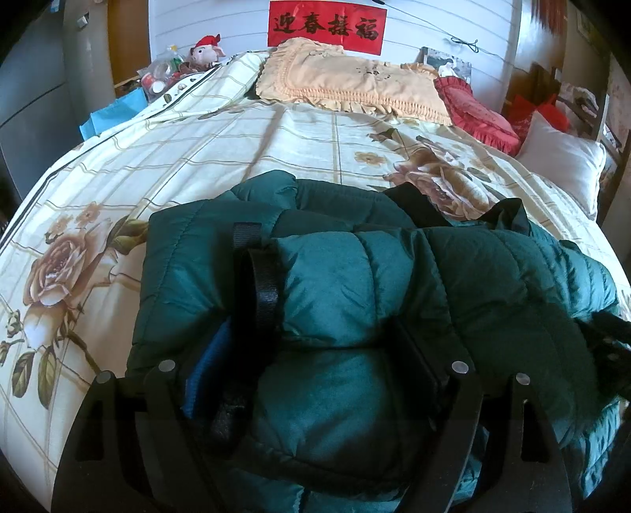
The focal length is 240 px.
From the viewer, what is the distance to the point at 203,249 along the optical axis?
0.12 metres

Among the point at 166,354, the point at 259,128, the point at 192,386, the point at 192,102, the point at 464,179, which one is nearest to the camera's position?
the point at 192,386

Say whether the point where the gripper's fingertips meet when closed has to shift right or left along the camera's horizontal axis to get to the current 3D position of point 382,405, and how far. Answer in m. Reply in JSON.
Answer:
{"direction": "right", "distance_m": 0.026}

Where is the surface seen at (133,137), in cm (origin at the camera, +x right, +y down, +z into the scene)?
(-39.3, -26.5, 37.7)

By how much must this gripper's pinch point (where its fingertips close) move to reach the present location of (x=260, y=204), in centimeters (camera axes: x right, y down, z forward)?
(-3.2, -6.9, 2.0)

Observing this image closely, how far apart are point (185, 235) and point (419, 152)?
0.34 metres

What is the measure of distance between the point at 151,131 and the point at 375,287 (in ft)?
1.89

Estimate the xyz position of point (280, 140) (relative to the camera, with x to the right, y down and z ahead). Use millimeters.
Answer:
(-43, -165, 312)

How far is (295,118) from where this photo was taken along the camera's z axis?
408mm

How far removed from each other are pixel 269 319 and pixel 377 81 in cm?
84.2

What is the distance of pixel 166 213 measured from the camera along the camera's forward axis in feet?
0.46

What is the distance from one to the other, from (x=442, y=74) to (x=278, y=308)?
1156 mm

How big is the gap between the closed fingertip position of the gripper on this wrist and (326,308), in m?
0.04

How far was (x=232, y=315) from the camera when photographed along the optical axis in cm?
10.0

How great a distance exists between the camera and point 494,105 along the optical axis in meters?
0.73

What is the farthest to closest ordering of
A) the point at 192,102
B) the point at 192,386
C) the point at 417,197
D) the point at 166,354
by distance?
the point at 192,102
the point at 417,197
the point at 166,354
the point at 192,386

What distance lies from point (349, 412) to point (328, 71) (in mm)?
872

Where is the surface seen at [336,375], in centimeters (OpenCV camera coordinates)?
(0.9, 4.4, 8.3)

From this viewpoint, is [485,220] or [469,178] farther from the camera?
[469,178]

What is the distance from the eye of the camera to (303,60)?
626 mm

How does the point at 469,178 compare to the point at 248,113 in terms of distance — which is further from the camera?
the point at 248,113

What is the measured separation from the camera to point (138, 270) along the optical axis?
170 millimetres

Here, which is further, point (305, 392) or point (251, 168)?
point (251, 168)

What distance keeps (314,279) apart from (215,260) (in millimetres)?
55

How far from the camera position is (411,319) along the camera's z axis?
99mm

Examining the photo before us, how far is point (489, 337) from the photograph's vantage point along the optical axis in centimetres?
8.6

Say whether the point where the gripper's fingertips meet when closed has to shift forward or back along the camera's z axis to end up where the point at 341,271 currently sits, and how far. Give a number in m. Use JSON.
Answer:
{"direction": "back", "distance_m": 0.030}
